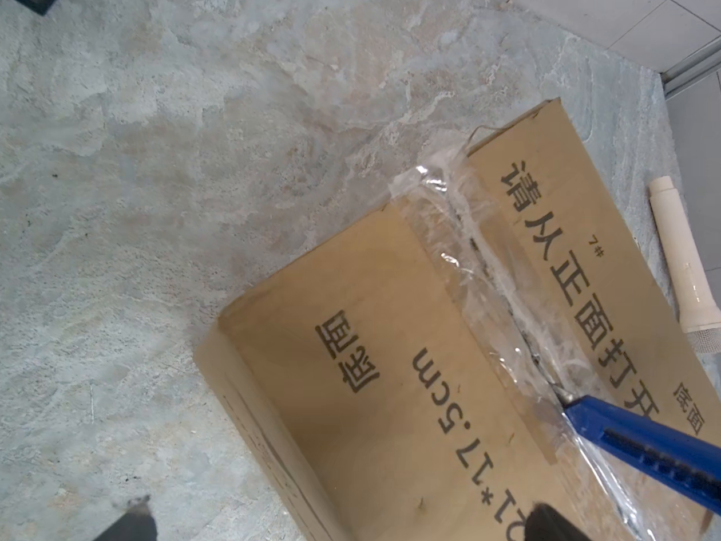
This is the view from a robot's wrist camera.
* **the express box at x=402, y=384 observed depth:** 13.8 cm
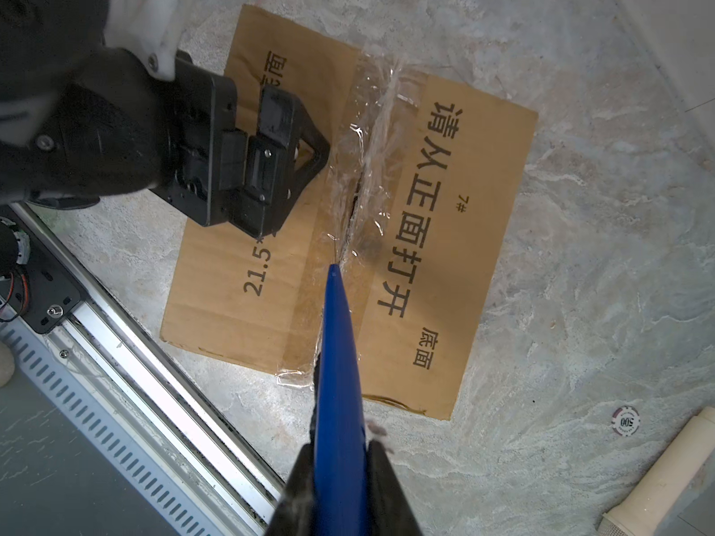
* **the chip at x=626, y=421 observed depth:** 44.2 cm
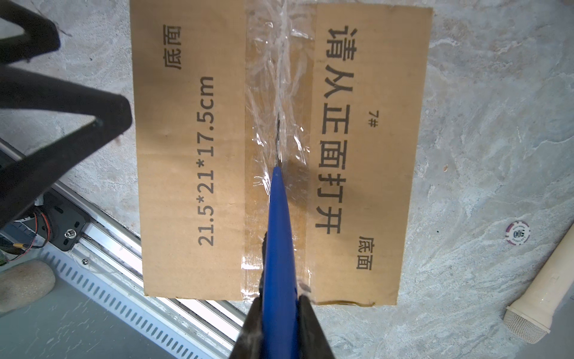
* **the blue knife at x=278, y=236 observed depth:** 9.6 cm
